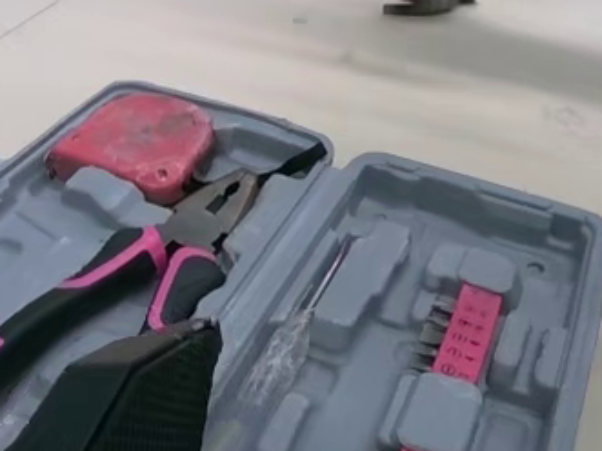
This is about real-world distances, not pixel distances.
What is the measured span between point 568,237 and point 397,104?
0.127 meters

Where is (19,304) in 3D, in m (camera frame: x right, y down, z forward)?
(-0.098, 0.028, 0.268)

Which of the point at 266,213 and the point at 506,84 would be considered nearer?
the point at 266,213

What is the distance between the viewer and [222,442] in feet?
0.728

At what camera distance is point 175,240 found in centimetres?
28.7

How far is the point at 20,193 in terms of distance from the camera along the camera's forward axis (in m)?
0.315

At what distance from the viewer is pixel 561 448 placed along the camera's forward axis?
0.209 metres

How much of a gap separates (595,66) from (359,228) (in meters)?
0.213

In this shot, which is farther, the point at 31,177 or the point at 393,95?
the point at 393,95

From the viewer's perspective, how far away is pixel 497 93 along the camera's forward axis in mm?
392

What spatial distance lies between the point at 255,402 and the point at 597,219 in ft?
0.531

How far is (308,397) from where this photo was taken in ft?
0.774

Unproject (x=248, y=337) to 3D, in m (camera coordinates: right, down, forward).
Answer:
(-0.017, 0.038, 0.246)

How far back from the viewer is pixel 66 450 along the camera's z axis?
0.217 feet

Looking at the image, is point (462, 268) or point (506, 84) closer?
point (462, 268)

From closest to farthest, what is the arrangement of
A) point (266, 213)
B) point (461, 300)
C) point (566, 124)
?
1. point (461, 300)
2. point (266, 213)
3. point (566, 124)

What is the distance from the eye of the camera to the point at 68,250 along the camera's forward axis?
11.30 inches

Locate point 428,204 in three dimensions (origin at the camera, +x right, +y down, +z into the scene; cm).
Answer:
(5.6, -0.9, 31.3)

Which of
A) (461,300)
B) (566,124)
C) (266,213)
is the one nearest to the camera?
(461,300)

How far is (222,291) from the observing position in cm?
26.6

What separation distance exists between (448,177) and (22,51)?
253 millimetres

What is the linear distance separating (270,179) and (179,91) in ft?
0.236

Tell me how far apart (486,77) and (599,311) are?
19.0 centimetres
